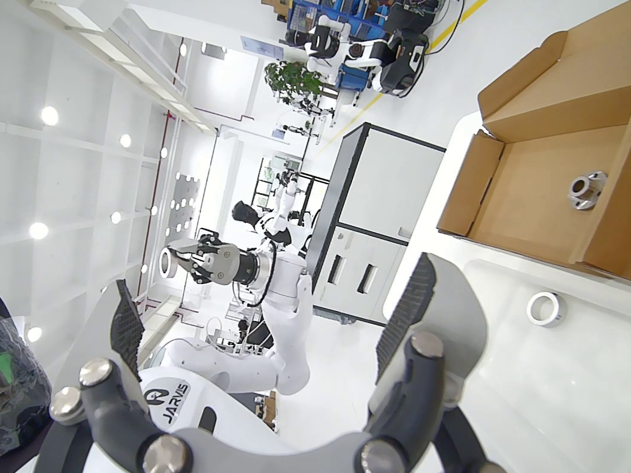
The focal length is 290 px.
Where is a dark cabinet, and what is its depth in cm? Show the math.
Location: (364, 229)
Edges: (336, 315), (397, 133)
Size in pixels = sqrt((397 - 336)^2 + (315 - 133)^2) = 192 px
Actual size ≈ 76.6 cm
Depth = focal length * actual size / size in pixels = 290 * 76.6 / 192 = 115.7 cm
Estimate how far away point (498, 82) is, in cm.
52.8
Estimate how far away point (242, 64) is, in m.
5.602
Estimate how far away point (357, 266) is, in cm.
118.5
